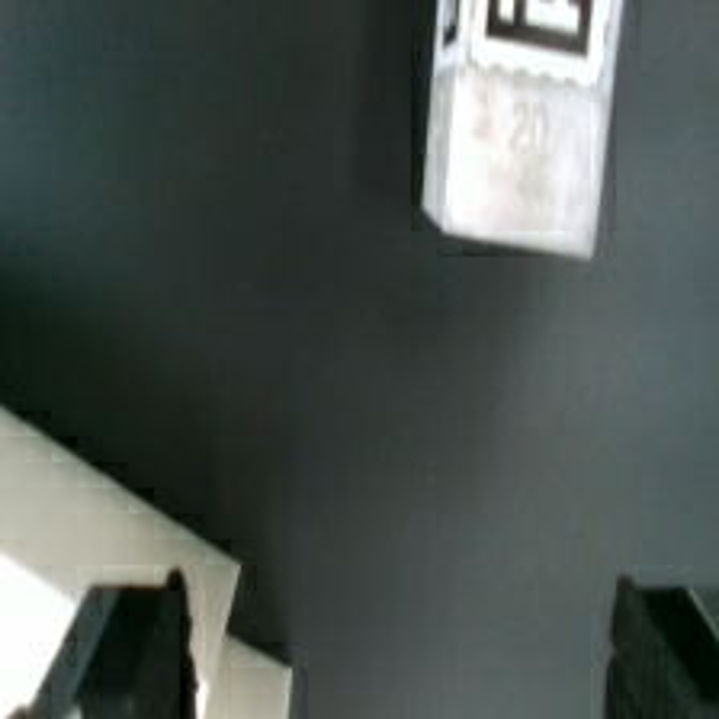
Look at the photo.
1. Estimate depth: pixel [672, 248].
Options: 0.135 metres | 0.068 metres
0.135 metres
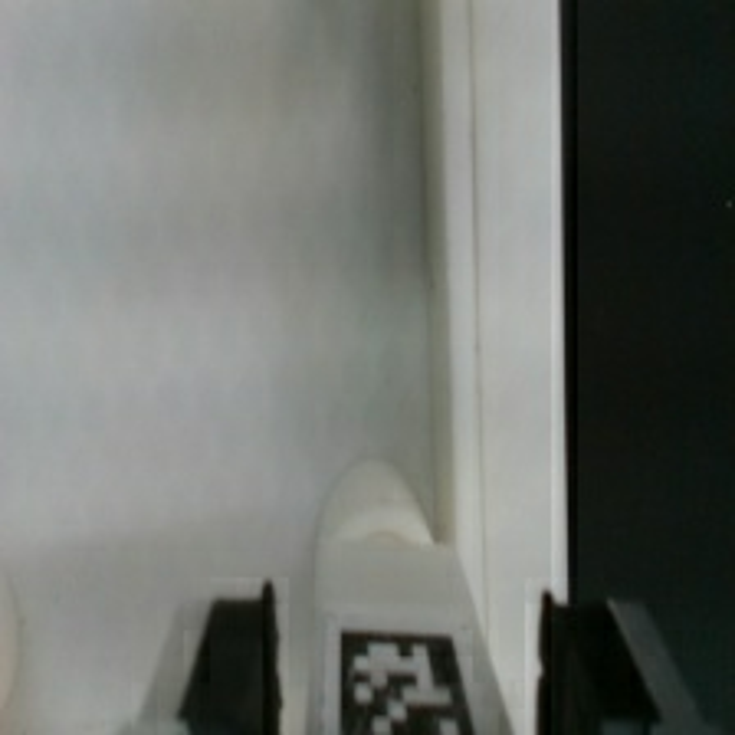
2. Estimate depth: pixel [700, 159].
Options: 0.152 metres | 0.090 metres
0.152 metres
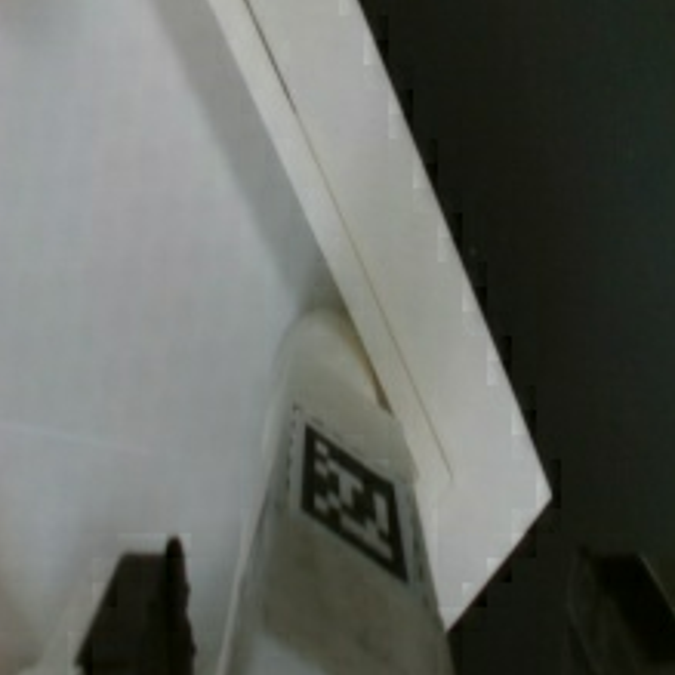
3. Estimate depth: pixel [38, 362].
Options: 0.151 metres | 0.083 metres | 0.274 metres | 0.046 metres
0.151 metres
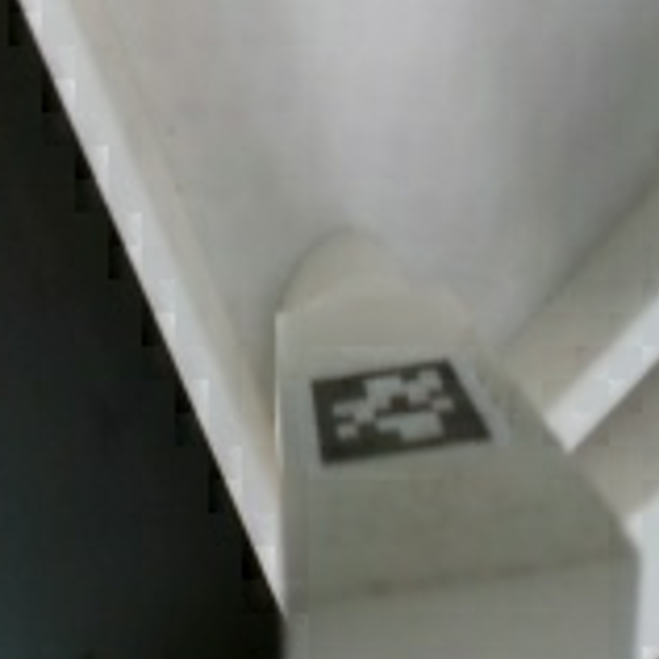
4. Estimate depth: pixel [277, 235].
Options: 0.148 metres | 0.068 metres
0.148 metres
